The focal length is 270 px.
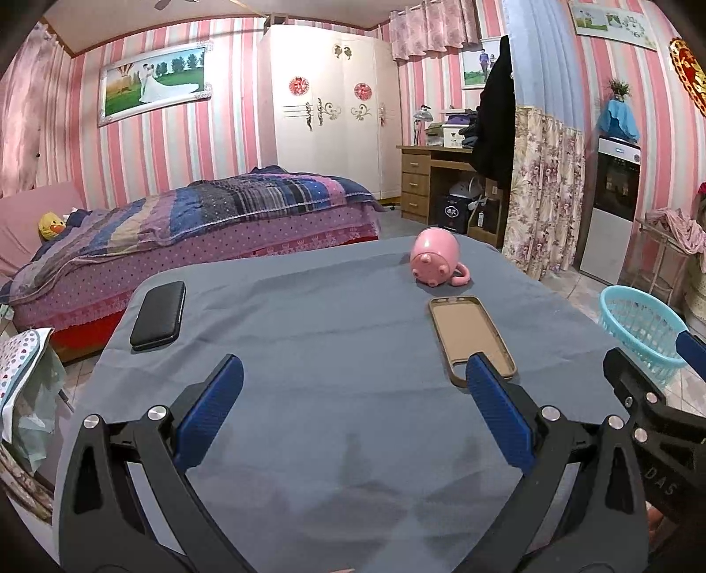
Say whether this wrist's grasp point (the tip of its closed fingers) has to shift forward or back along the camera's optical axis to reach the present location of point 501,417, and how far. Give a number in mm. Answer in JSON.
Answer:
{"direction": "back", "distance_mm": 55}

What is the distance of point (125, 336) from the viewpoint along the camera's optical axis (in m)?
0.302

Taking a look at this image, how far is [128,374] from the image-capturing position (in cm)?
23.7

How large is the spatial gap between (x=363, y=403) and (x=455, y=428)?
0.283ft

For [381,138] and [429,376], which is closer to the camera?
[429,376]

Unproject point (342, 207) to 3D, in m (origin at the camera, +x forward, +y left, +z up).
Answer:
(1.311, 0.051, 0.360)

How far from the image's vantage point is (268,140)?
252.8 centimetres

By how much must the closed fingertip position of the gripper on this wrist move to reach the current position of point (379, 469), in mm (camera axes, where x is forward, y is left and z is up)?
(39, -20, -109)

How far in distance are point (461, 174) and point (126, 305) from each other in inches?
102.98

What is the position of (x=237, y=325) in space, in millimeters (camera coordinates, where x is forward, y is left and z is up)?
(334, 152, -59)

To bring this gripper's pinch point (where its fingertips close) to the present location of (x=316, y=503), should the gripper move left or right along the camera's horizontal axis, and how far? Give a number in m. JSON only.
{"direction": "left", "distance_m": 0.026}

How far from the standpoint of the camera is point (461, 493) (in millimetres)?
142

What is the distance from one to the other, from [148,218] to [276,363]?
1225 mm

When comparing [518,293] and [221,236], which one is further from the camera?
[221,236]

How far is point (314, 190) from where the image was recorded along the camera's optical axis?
1.267 meters

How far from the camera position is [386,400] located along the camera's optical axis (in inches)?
9.08

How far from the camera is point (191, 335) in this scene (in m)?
0.314

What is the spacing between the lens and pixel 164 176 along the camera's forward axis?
225.5 cm

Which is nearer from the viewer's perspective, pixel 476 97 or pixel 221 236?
pixel 221 236

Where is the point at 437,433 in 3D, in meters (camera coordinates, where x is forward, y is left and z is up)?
(0.194, -0.071, -0.127)

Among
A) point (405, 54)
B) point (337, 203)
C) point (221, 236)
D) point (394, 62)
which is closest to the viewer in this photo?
point (221, 236)

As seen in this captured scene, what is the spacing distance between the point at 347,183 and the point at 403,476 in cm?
137.4

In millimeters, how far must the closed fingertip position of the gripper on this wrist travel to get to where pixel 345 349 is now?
170

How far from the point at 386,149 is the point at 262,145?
1.432m

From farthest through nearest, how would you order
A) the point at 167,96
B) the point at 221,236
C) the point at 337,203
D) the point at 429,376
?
the point at 167,96
the point at 337,203
the point at 221,236
the point at 429,376

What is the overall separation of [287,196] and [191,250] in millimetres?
497

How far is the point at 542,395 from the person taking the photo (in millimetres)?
207
